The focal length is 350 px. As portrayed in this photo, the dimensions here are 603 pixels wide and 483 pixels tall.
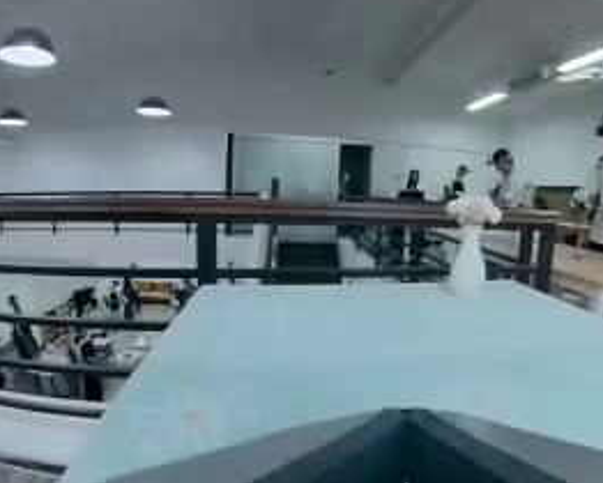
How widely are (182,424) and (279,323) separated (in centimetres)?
35.0

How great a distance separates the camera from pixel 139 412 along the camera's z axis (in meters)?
0.43

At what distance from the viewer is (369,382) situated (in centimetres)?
49.4

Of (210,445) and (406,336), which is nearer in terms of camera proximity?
(210,445)

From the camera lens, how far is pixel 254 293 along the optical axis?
3.115 feet

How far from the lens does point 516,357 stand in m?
0.52

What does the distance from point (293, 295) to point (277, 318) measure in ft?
0.56

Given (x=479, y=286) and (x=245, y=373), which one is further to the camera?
(x=479, y=286)

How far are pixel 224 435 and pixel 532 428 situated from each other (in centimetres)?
37.5

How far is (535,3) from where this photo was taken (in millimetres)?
2915

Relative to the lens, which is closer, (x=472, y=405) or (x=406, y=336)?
(x=472, y=405)

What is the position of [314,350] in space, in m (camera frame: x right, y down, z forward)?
(0.018, 0.193, 0.610)

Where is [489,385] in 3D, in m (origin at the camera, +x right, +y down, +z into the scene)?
(0.272, 0.223, 0.450)

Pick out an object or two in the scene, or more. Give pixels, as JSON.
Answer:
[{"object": "dark metal railing", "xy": [58, 215]}]

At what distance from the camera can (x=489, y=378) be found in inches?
18.44

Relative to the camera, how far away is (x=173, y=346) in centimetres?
62.8

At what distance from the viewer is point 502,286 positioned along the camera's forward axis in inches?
38.53

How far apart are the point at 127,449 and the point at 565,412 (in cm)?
54.3
